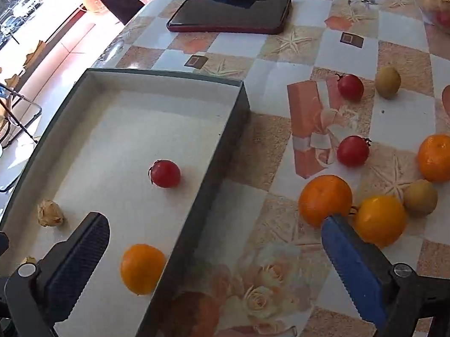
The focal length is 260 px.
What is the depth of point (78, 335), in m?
0.159
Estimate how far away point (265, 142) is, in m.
0.211
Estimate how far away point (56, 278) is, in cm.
6.3
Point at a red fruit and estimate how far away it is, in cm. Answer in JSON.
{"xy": [350, 86], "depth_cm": 19.6}
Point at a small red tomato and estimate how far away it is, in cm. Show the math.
Pixel: (163, 174)
Endpoints: (148, 174), (180, 174)
Size in the image = 180 - 148 = 32 px
Actual size ~ 2.5 cm
Depth = focal length * actual size / size in the image = 260 * 2.5 / 32 = 20.3 cm
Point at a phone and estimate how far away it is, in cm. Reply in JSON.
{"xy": [220, 13], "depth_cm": 31.6}
